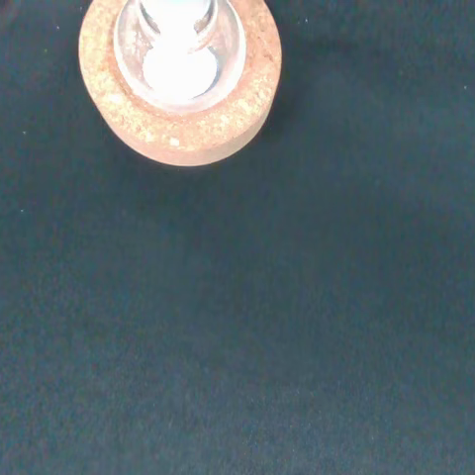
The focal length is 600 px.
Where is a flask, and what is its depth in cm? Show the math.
Location: (182, 45)
Edge pixels: (116, 57), (244, 57)
Span in the image = 244 - 116 = 128 px
True span: about 4.8 cm
Distance = focal length * true span / span in the image = 600 * 4.8 / 128 = 22.5 cm
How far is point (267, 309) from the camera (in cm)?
25.8
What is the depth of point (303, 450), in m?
0.253
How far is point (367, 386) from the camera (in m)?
0.259
